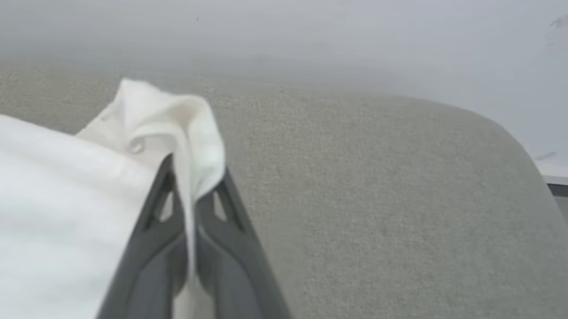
- the point at (312, 84) depth estimate: 63 cm
- viewer distance to the point at (382, 139): 42 cm
- the point at (300, 225) z distance from camera: 34 cm
- range to the point at (343, 48): 58 cm
- camera proximity the point at (211, 20) vs the point at (374, 167): The point at (374, 167)
- d(the point at (374, 167), the point at (211, 20)): 28 cm
- viewer distance to the point at (251, 136): 38 cm
- range the point at (312, 84) to the point at (343, 48): 7 cm
